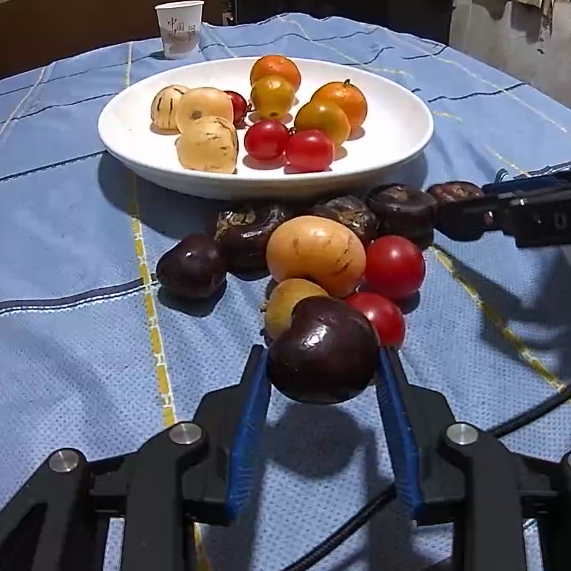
Confirm or deny: the dark chestnut at pixel x=326, y=357 is wider than 70 mm. Reply YES or NO.
NO
Which object lies further away from the lens, the yellow fruit at pixel x=270, y=95 or the paper cup?
The paper cup
Which object lies further away from the lens, the white oval plate or the dark chestnut at pixel x=326, y=357?
The white oval plate
Estimate the distance that separates the white oval plate at pixel x=399, y=125 and the yellow fruit at pixel x=270, y=95.
108 mm
What's the straight distance from the paper cup at pixel x=179, y=17 over to the dark chestnut at pixel x=326, y=357?
558 mm
